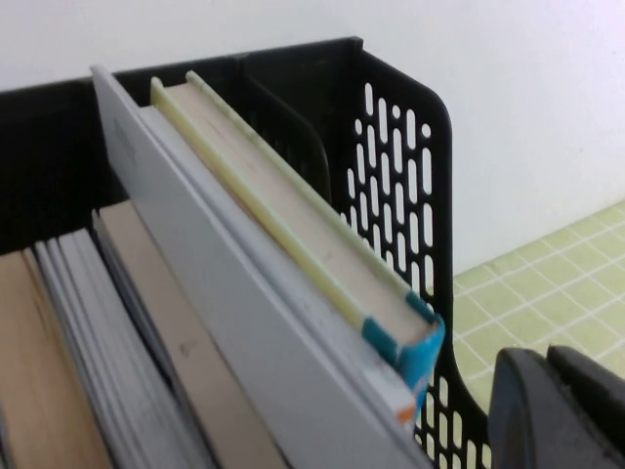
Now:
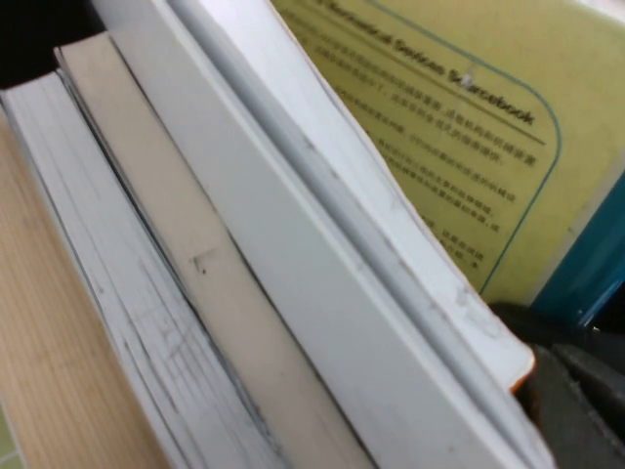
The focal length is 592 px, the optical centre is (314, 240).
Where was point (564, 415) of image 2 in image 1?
on the gripper
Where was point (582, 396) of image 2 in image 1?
on the gripper
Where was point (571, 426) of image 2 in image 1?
on the gripper
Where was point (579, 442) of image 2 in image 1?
on the gripper
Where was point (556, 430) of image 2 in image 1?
on the gripper
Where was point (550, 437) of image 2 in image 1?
on the gripper
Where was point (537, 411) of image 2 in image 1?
on the gripper
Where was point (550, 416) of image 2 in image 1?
on the gripper
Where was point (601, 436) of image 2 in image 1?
on the gripper
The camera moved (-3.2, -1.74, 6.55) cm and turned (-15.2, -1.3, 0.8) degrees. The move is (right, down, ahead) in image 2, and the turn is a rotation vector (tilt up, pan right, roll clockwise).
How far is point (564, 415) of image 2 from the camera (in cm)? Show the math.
Match in image 1: it moves with the camera, so can't triangulate
Depth ~ 8.7 cm
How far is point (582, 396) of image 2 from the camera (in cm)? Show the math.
Match in image 1: it moves with the camera, so can't triangulate
Depth ~ 9.2 cm
